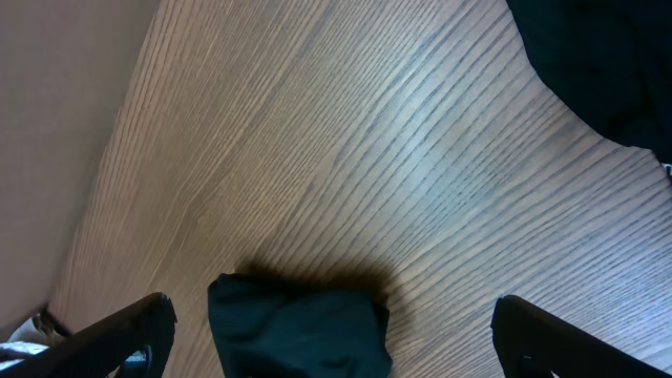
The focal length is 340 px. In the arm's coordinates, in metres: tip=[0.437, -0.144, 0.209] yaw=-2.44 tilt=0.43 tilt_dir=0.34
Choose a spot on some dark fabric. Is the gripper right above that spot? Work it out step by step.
Dark fabric: at (295, 331)
Where the gripper would land: (434, 164)
Gap right in the picture ≈ -0.108 m
Gap up in the picture ≈ -0.162 m
Picture right, in the arm's axes = (cos(yaw), sin(yaw)) = (cos(-2.44), sin(-2.44)) = (-0.764, -0.645)
Picture up, in the arm's axes = (-sin(yaw), cos(yaw)) = (0.645, -0.764)
Move = gap right × picture right + gap up × picture up = -0.108 × (-0.764, -0.645) + (-0.162) × (0.645, -0.764) = (-0.022, 0.193) m
New position = tip + move = (0.437, -0.144) + (-0.022, 0.193) = (0.415, 0.049) m
Distance to move = √((-0.022)² + 0.193²) = 0.194 m
Lined up (within 0.02 m)? 0.194 ≥ 0.02, so no
